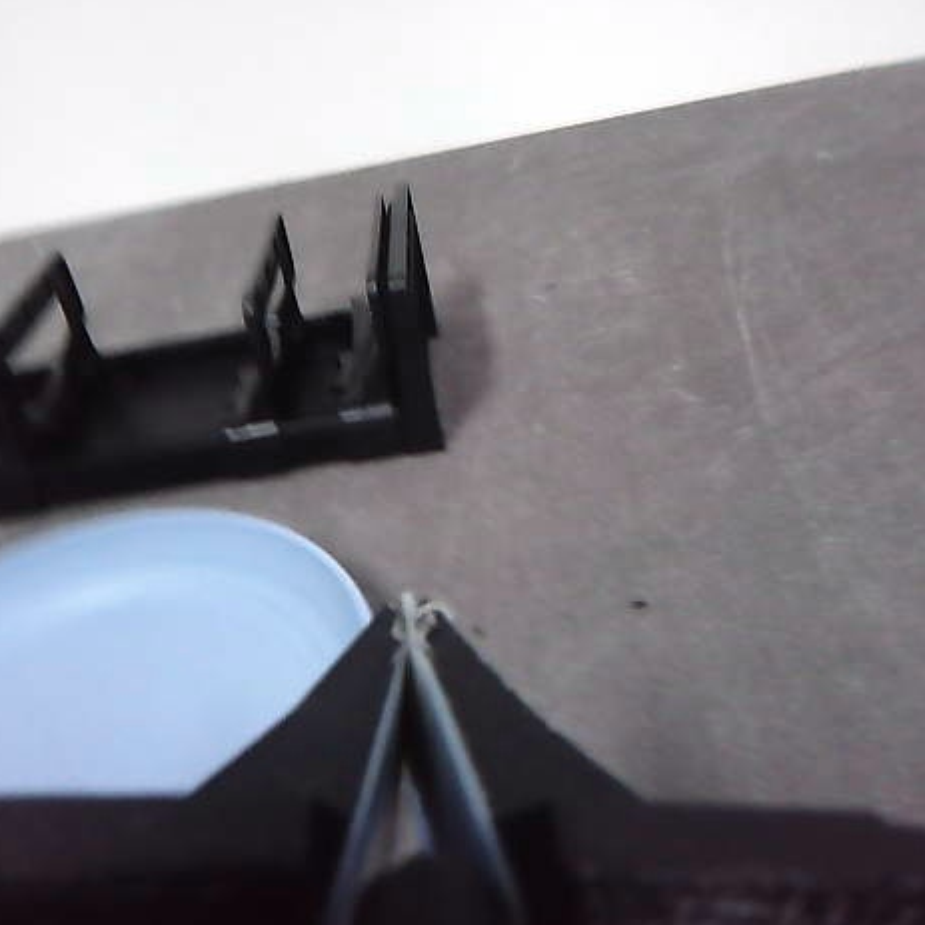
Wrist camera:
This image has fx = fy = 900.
<question>Where's the rack located at x=124, y=404 relative to the claw, left or right?</question>
<answer>left</answer>
<question>Report the depth value at the blue plate located at x=64, y=698.</question>
<answer>12.0 inches</answer>
<question>What lateral and vertical jog brings the TCP onto the line toward the blue plate located at x=64, y=698?</question>
<answer>left: 4.7 inches, down: 4.5 inches</answer>
<question>Estimate how much forward motion is left before the fingertips draw even with the rack located at x=124, y=404.</question>
<answer>12.5 inches</answer>
